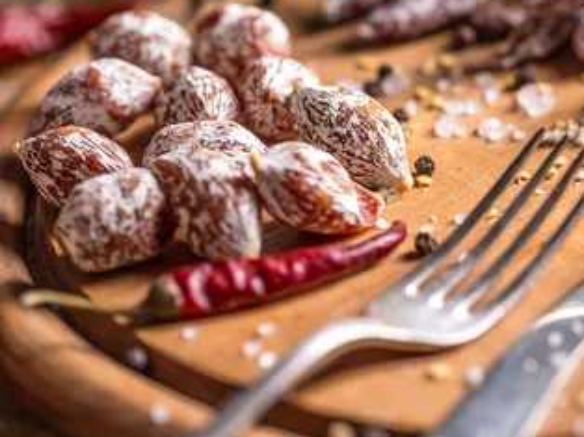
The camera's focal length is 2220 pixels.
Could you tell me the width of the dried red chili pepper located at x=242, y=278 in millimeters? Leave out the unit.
10
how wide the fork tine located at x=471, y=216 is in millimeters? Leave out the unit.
3
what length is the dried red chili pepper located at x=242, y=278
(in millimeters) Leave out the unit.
80
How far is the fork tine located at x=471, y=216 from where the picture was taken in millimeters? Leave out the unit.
489
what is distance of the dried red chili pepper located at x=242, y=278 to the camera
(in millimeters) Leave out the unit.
467
